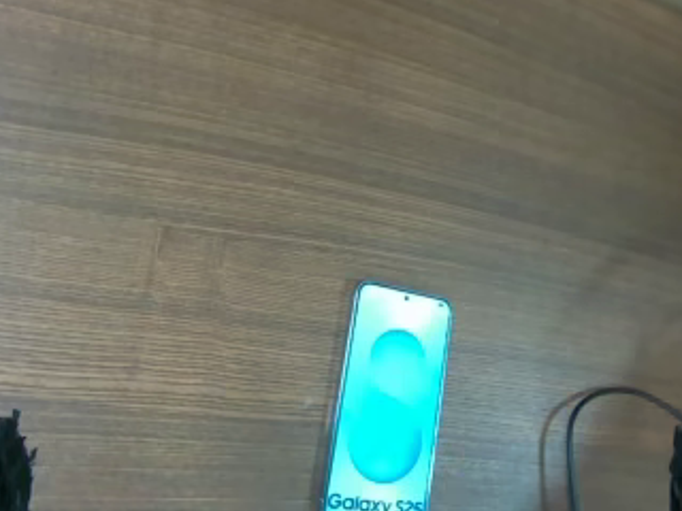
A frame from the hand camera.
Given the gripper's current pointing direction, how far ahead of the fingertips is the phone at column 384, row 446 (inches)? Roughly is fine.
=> 10 inches
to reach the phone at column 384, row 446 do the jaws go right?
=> yes
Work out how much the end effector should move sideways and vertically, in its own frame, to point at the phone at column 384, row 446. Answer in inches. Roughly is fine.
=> right by 1 inch and down by 10 inches
